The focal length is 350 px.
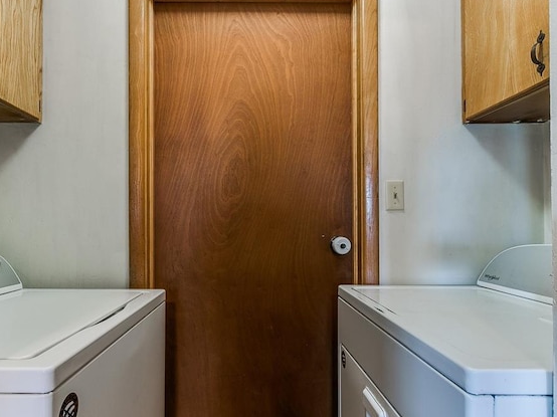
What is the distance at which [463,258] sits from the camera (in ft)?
4.31

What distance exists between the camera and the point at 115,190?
1.24m

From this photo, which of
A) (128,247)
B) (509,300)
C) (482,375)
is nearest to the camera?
(482,375)

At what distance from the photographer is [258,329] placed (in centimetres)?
131

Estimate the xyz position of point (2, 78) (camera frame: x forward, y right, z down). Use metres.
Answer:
(1.01, -0.82, -0.38)

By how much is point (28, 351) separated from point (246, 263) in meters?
0.82

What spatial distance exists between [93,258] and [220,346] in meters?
0.57

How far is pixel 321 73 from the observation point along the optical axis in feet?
4.45

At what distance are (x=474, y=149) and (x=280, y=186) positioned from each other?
722 millimetres

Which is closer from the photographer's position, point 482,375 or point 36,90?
point 482,375

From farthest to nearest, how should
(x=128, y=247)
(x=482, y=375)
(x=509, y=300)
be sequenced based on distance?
(x=128, y=247)
(x=509, y=300)
(x=482, y=375)

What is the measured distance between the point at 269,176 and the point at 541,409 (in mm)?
1004

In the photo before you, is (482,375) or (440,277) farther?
(440,277)

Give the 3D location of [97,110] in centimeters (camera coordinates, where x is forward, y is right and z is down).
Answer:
(124, -65, -35)

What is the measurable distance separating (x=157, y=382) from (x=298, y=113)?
3.44 ft

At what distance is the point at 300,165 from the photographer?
1.34 metres

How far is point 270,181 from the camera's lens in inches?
52.5

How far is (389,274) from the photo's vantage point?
1296 mm

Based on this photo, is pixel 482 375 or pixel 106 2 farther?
pixel 106 2

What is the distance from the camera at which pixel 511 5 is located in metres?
1.04

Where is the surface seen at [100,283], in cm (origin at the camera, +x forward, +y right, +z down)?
(122, -64, 27)

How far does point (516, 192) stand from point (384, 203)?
1.59ft

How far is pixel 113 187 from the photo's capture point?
1.24 metres
